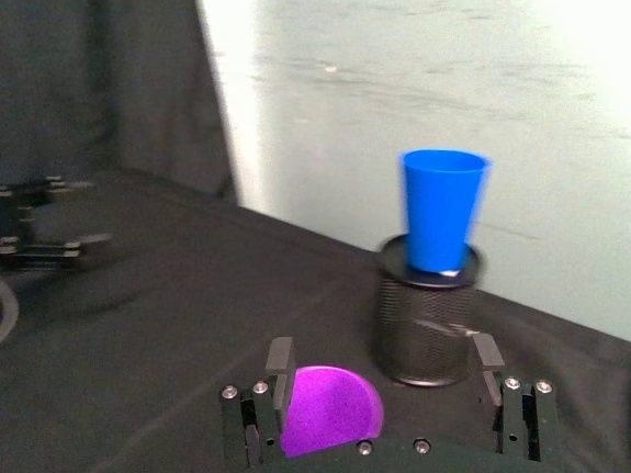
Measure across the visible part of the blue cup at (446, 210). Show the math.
True size: about 9.4 cm
Edge pixels: (446, 150), (446, 270)
Size in pixels = 270 - 150 = 120 px
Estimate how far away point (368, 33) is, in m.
0.757
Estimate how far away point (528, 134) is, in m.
0.643
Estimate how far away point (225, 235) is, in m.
0.585
